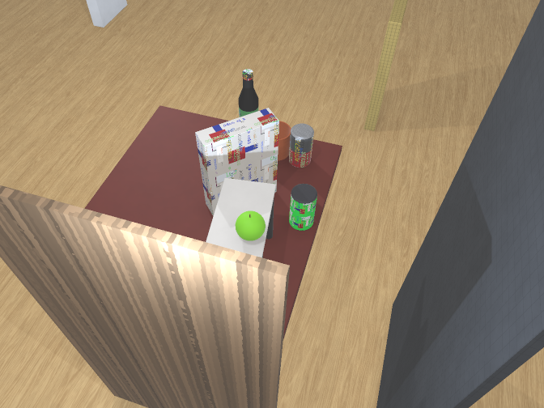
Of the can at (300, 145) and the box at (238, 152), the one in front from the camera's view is the box.
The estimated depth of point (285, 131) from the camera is 1.38 m.
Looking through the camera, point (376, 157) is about 2.65 m away.
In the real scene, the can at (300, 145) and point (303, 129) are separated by 0.04 m, point to point.
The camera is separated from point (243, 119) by 1.09 m.
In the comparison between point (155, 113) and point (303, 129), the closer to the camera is point (303, 129).
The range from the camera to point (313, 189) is 1.15 m.
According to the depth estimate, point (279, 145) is 1.33 m from the camera.
